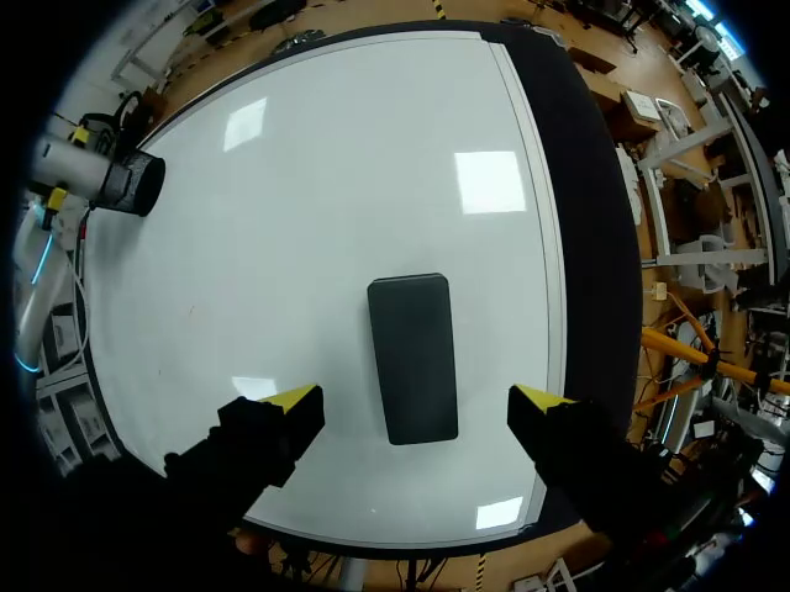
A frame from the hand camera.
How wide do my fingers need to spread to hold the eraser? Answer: The eraser is approximately 0.046 metres in width.
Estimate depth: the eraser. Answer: The eraser has a depth from the camera of 0.149 metres.
